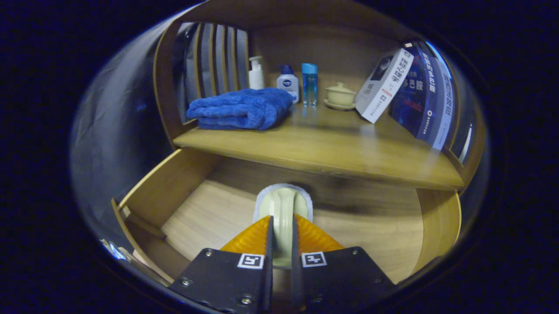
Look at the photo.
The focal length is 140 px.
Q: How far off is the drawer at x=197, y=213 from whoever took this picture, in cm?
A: ~22.3 cm.
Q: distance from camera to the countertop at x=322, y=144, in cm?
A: ~17.5 cm.
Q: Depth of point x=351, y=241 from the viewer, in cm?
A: ~17.0 cm.
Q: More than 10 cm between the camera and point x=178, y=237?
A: Yes.
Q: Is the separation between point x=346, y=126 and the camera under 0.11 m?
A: No.
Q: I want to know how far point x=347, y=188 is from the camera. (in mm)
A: ~260 mm.
